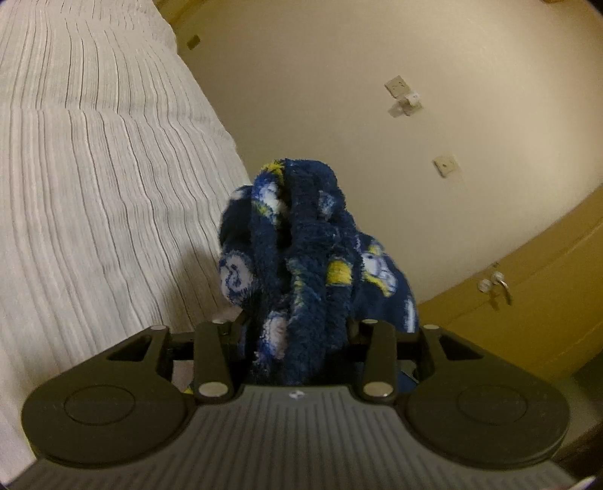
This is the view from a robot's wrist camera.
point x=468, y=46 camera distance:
85 centimetres
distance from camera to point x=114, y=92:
21 centimetres
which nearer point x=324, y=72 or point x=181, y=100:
Point x=181, y=100
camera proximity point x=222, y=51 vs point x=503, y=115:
Point x=503, y=115
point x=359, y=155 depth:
117 centimetres
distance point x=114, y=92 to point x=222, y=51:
149 centimetres
